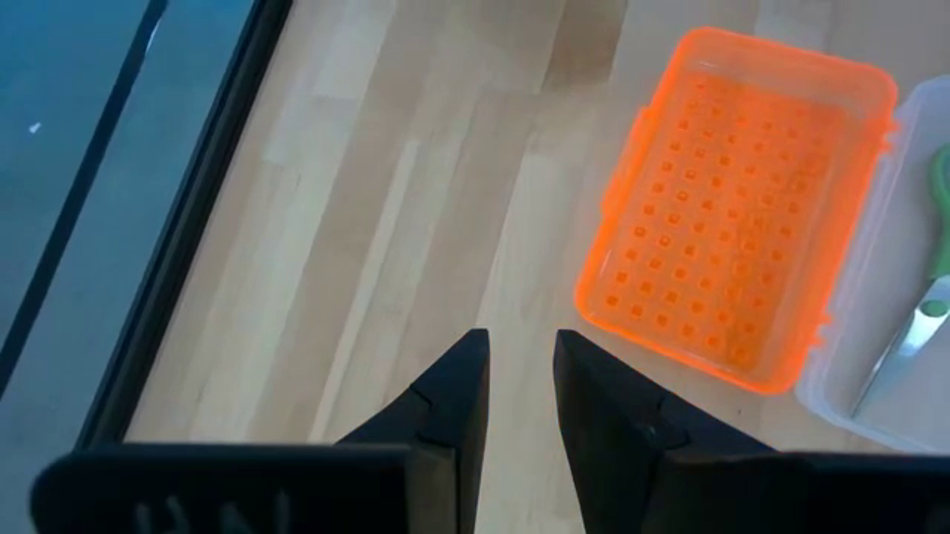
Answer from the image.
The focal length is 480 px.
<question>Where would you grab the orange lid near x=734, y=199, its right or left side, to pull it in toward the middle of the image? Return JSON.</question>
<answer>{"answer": "left"}</answer>
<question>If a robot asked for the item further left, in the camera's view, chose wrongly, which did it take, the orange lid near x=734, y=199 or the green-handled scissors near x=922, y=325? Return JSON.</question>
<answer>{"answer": "the green-handled scissors"}</answer>
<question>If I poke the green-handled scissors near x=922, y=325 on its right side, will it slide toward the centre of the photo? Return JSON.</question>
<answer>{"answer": "yes"}</answer>
